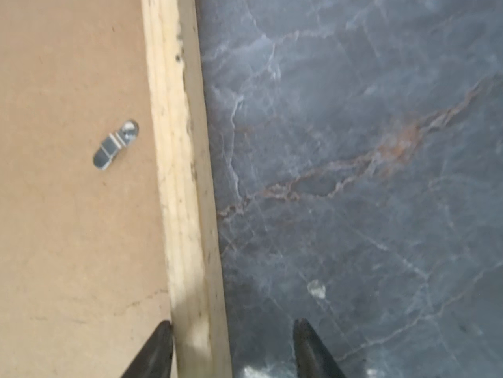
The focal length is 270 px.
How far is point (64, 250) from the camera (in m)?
0.117
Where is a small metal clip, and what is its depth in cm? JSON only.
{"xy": [118, 140], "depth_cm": 11.0}
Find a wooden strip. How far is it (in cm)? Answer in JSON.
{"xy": [173, 57], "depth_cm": 9.5}
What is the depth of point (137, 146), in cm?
10.9
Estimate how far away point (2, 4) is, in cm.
12.5
